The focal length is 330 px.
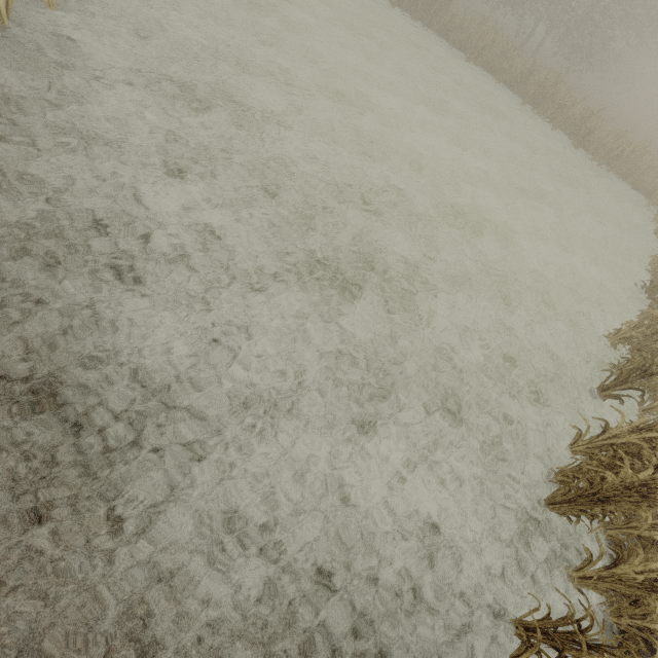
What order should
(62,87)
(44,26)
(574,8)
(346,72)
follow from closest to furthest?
1. (62,87)
2. (44,26)
3. (346,72)
4. (574,8)

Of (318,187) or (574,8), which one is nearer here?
(318,187)

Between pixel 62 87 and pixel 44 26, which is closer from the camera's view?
pixel 62 87

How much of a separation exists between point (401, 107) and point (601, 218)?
10699 millimetres

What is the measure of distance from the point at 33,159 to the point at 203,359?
149 inches

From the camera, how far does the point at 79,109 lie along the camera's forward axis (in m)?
5.48

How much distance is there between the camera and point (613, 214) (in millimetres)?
16125

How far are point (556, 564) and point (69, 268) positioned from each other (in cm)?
760

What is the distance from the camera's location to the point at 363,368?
512 centimetres

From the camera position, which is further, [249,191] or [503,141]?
[503,141]

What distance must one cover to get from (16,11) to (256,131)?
4.56 meters

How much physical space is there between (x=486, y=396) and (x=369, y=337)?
244 cm

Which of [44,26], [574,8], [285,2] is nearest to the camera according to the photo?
[44,26]

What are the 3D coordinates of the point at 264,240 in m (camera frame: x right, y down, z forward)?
(-1.11, -1.54, 5.70)

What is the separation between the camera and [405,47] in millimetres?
17266

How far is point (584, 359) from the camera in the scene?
7.96 metres

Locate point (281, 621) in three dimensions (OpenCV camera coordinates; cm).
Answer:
(-45, 277, 312)

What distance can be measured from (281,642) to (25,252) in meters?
5.04

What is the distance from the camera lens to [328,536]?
3.67 meters

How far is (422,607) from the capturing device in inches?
144

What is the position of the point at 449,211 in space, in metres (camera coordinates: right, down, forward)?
(3.43, -3.34, 9.34)

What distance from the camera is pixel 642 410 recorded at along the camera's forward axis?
720 cm

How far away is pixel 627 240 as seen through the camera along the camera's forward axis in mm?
14852
